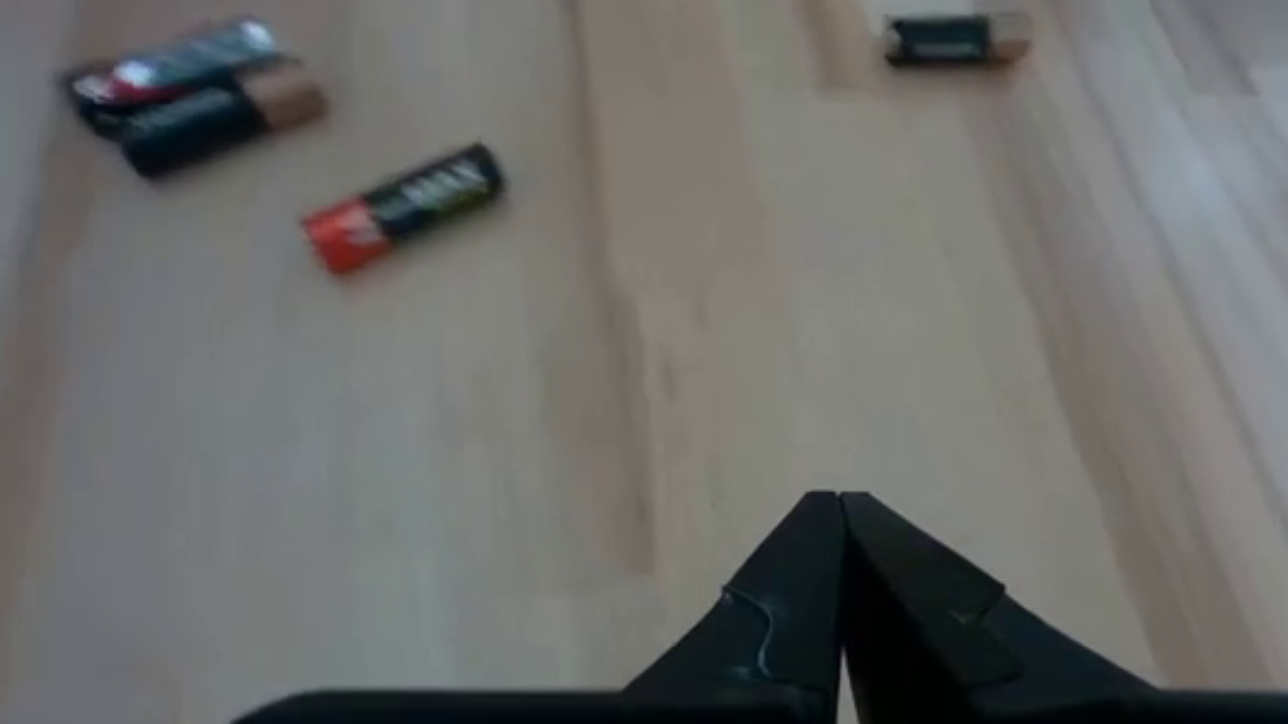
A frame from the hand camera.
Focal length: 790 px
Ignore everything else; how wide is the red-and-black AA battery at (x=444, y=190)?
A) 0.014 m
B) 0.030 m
A)
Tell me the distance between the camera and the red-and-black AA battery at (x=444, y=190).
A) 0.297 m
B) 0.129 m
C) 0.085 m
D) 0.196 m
D)
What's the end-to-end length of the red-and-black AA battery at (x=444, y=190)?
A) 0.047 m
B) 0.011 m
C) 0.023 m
A)
